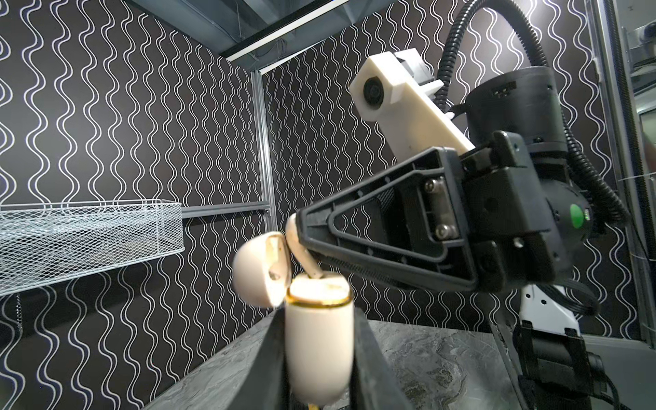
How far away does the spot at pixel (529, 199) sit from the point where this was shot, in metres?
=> It's 0.096 metres away.
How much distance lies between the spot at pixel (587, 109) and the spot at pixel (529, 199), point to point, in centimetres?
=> ~72.1 centimetres
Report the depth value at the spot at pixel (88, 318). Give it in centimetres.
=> 47.5 centimetres or so.
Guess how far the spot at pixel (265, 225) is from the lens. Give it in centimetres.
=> Depth: 98.2 centimetres.
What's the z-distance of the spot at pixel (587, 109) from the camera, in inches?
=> Roughly 21.2 inches.
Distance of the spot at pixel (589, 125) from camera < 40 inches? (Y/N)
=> Y
